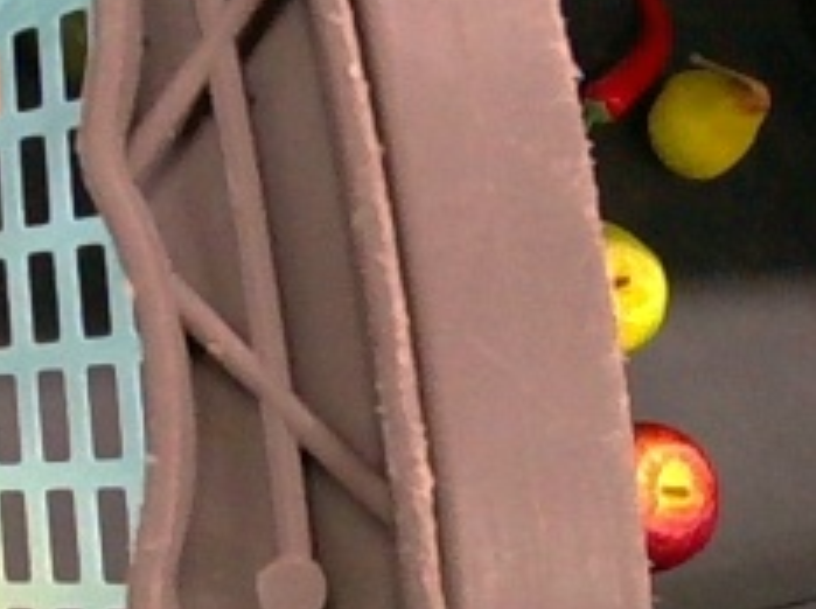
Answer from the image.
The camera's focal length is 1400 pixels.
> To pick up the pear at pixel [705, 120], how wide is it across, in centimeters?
Just about 6.8 centimeters.
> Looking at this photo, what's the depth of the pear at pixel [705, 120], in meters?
About 0.913 meters from the camera.
